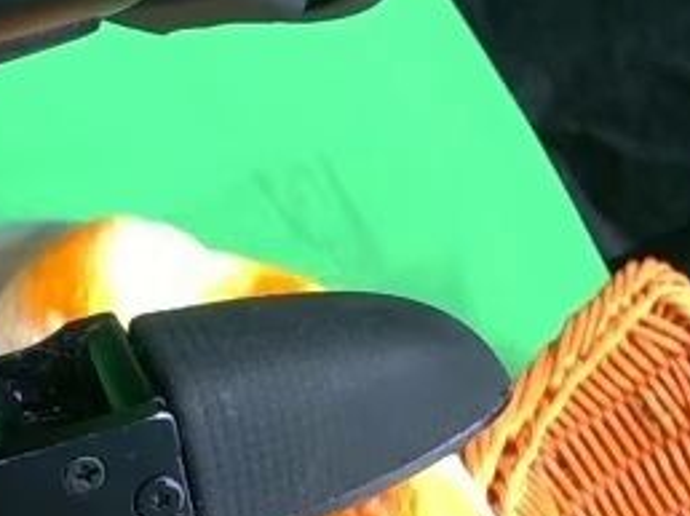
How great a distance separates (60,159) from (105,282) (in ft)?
0.55

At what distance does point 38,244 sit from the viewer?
16.9 cm

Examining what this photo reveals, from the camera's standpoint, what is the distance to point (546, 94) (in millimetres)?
877

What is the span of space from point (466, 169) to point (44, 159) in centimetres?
23.1

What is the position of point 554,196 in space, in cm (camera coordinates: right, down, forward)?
(10.2, -3.0, 54.3)

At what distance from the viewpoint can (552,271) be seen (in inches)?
19.97

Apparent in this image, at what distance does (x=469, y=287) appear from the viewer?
17.77 inches

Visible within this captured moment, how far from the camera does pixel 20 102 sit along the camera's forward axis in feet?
1.03

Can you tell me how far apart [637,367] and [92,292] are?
0.29 meters

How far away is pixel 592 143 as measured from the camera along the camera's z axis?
878 millimetres

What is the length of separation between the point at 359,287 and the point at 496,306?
0.09 metres

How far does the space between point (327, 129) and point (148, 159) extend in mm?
102

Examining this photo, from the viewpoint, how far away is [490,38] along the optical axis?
0.87 metres

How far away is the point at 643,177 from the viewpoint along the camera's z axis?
87.1cm

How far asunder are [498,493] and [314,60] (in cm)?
22.9

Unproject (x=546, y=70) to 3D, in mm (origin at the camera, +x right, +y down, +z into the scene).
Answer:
(157, -148, 868)

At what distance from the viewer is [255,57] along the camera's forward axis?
41.1 cm

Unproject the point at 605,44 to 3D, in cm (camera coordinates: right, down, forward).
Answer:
(19.7, -16.4, 84.3)
